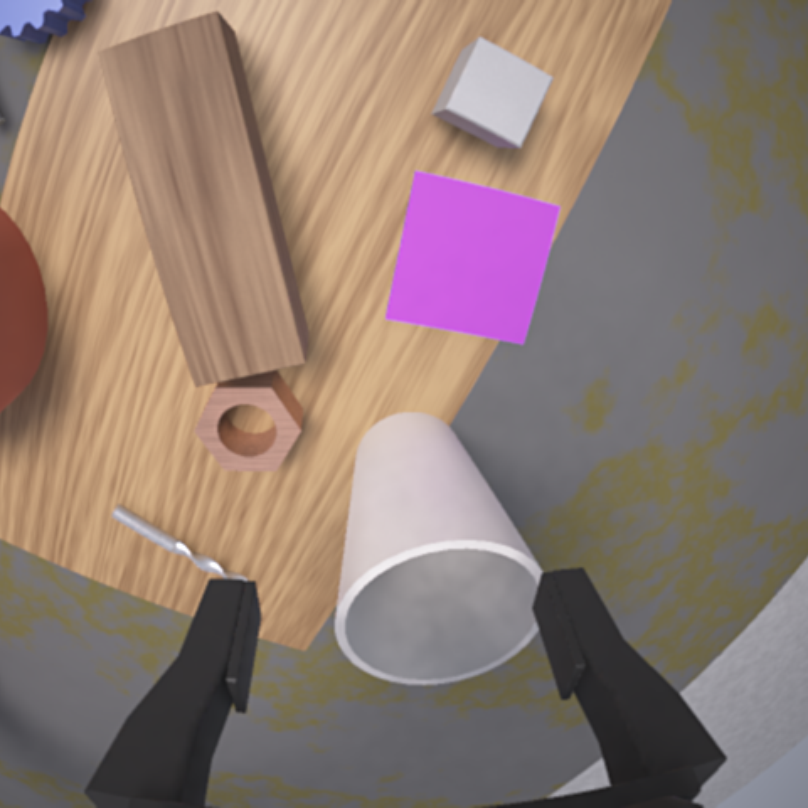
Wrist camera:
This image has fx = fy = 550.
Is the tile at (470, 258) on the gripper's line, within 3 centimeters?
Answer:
no
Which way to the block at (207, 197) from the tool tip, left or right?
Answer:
left
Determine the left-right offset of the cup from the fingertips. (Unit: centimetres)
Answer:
right by 2.4 centimeters
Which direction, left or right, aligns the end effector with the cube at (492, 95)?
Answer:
right
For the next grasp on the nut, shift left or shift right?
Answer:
left
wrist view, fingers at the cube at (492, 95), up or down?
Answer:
up
